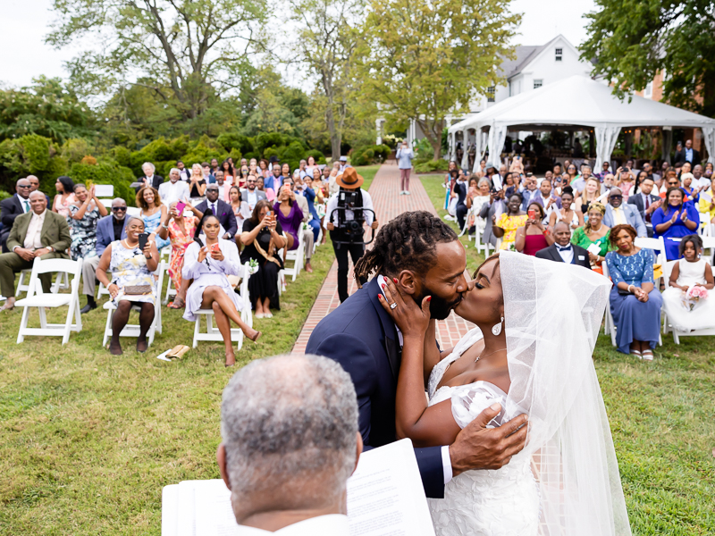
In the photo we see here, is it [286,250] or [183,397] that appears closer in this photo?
[183,397]

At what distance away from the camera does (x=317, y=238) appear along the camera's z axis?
13.2 m

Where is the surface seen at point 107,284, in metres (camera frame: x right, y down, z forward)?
(-3.22, 0.21, 7.07)

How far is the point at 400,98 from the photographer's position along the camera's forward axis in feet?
104

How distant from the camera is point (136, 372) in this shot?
615cm

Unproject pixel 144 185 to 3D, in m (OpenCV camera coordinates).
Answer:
(-3.58, -1.39, 9.21)

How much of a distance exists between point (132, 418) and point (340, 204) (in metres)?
4.01

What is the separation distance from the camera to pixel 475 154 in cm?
2975

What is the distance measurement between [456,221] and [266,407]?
601 inches

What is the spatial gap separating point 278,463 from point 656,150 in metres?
31.7

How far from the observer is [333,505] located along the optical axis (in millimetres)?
1086

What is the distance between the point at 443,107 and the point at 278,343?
27462 millimetres

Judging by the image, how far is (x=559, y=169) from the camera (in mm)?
16727

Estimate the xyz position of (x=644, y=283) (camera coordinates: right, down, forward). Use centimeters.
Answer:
(365, 20, 703)

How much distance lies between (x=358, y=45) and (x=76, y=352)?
28858 millimetres

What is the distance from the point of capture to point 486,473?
2209 mm

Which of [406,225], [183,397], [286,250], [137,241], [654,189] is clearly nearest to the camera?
[406,225]

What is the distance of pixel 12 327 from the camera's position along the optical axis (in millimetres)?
7742

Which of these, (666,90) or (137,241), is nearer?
(137,241)

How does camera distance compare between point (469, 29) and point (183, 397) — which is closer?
point (183, 397)

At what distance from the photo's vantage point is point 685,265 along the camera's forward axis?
7363 millimetres

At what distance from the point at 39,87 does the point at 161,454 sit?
80.9 feet

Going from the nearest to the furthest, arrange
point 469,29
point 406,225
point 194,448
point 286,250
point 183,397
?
point 406,225, point 194,448, point 183,397, point 286,250, point 469,29
